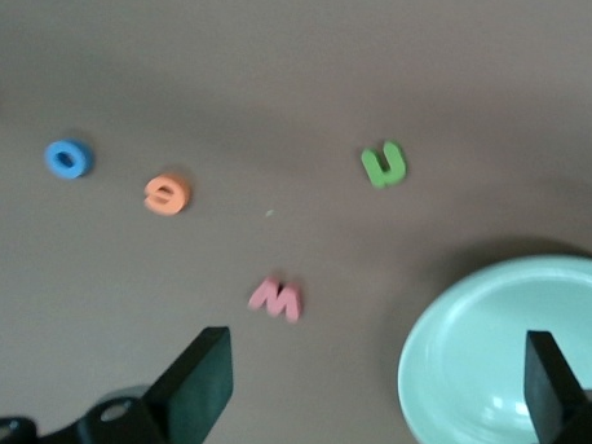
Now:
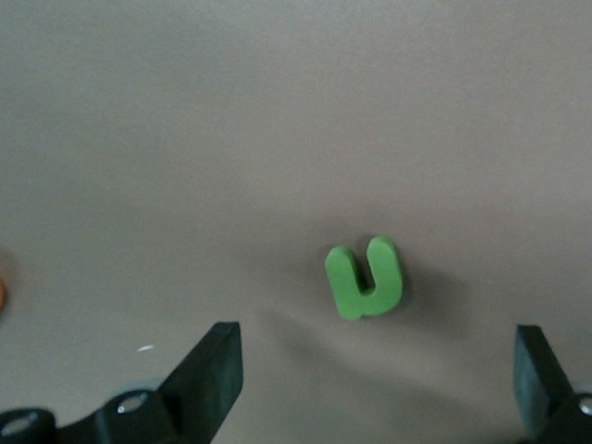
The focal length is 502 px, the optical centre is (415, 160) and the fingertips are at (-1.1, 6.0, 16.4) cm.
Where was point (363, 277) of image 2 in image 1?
[383, 163]
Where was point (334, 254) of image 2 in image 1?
[365, 153]
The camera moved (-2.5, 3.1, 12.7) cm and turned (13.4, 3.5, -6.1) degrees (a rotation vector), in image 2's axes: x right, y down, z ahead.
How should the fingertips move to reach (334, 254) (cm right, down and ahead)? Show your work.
Match in image 1: (365, 153)
Lens distortion: small, but there's too little parallax to triangulate reliably
Estimated depth ≈ 17.1 cm
Right of the camera = (x − centre x) × depth / focal length = (334 − 415) × 17.1 / 502 = -2.8 cm
Down from the camera = (y − centre y) × depth / focal length = (254 − 160) × 17.1 / 502 = 3.2 cm
From the fingertips = (right, down, depth) − fingertips = (-2.8, 3.2, 17.1) − (-1.1, 6.0, 16.4) = (-1.7, -2.8, 0.7) cm
If I closed now, would that point be between the fingertips? no
